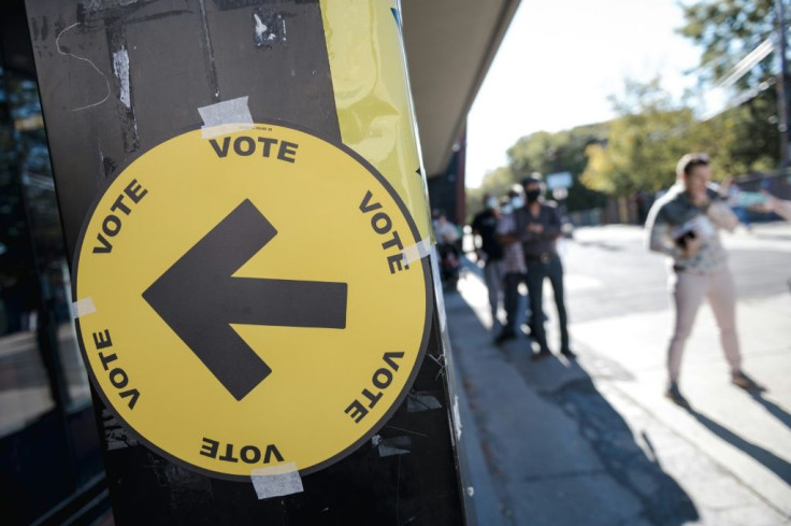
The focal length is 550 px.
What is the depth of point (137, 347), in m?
0.459
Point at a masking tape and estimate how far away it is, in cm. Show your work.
Location: (226, 117)
Endpoints: (201, 127), (249, 111)
Size in the image = √((249 - 201)² + (127 - 111)²) = 51 px
Actual size ≈ 4.2 cm
Distance = focal length × actual size / size in the image = 550 × 4.2 / 51 = 45.3 cm
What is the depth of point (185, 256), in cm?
45.9
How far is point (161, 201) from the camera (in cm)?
45.4
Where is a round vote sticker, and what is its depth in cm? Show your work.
Location: (250, 298)
Endpoints: (83, 233), (418, 366)
Size in the image = √((418 - 83)² + (366 - 233)²) = 360 px
Actual size ≈ 30.1 cm
Distance = focal length × actual size / size in the image = 550 × 30.1 / 360 = 46.0 cm
